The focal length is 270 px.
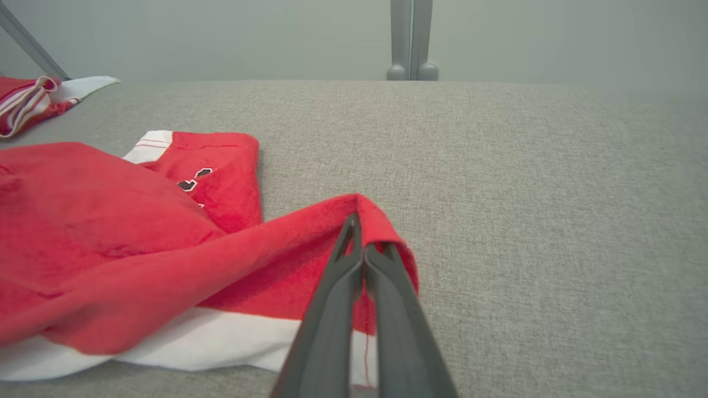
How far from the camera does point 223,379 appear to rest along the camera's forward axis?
134mm

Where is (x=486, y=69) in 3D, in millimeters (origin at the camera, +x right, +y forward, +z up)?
(265, 544, 258)

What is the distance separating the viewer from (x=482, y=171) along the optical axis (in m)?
0.199

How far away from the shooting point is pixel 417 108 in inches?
10.26

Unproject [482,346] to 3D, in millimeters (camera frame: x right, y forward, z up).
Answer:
(62, 132, -73)

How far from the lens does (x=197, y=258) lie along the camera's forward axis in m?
0.118

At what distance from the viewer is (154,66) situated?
683 millimetres

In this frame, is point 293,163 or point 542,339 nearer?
point 542,339

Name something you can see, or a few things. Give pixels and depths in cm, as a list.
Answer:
- grey post [410,38]: 52.7 cm

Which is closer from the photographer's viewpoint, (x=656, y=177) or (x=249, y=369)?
(x=249, y=369)

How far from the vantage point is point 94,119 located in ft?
1.023

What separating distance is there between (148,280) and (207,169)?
3.99 inches

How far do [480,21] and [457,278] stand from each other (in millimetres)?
516

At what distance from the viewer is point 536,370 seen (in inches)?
4.90

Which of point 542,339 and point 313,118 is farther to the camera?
point 313,118

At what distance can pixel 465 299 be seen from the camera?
14.6 centimetres

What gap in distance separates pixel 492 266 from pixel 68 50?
3.612 ft

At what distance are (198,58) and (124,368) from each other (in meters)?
0.705
